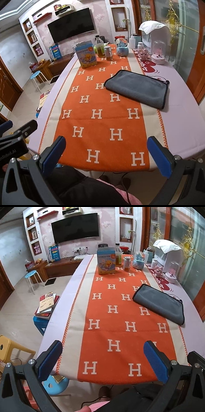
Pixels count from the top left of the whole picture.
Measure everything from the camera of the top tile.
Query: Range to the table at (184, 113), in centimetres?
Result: 30.3 centimetres
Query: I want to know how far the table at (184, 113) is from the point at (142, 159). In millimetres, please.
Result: 273 millimetres
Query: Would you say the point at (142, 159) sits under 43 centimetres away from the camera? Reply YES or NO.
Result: YES
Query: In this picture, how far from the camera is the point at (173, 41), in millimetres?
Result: 487 millimetres
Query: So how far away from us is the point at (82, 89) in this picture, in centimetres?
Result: 52.9 centimetres
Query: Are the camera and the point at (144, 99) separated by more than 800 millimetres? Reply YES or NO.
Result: NO
